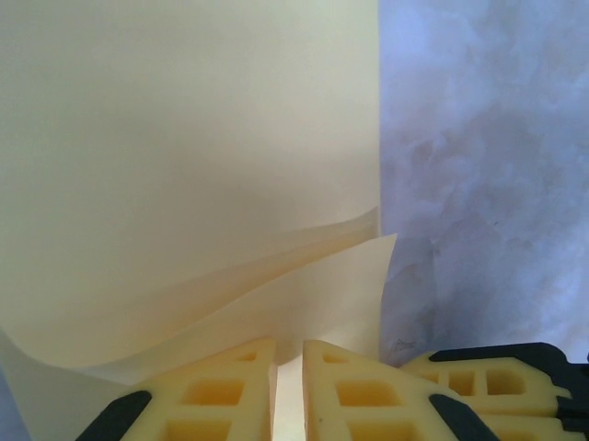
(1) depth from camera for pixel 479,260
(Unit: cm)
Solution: 14.0 cm
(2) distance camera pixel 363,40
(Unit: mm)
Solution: 90 mm
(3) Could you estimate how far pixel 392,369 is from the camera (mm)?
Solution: 73 mm
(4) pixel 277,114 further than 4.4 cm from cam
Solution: yes
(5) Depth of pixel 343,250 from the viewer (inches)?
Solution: 4.1 in
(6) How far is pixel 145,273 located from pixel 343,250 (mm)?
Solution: 54 mm
